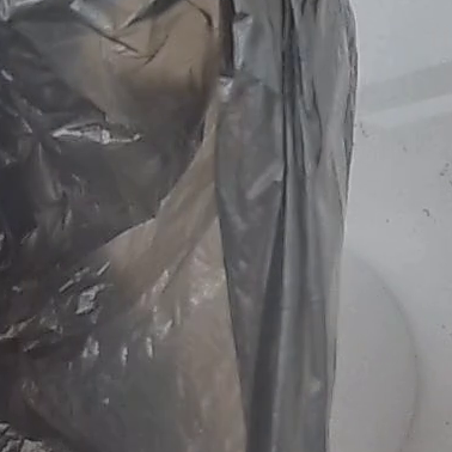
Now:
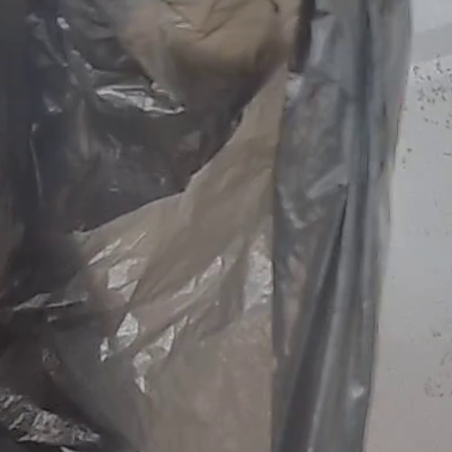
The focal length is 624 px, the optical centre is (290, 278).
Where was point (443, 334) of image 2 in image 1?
out of view
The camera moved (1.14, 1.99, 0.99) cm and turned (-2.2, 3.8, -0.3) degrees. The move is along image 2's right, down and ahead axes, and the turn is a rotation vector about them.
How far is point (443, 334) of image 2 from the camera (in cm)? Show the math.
Match in image 1: out of view, so can't triangulate
Depth ≈ 34.1 cm
